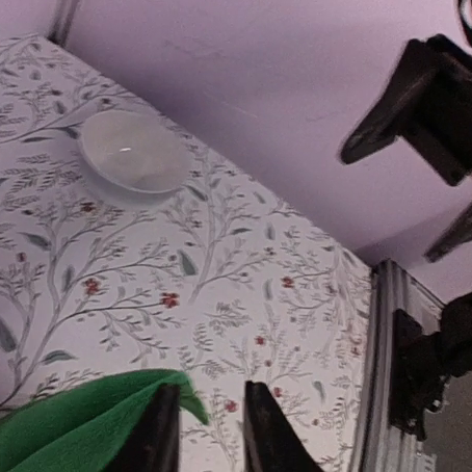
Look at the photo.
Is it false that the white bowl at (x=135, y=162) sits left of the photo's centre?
No
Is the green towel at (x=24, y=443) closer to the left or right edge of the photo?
Left
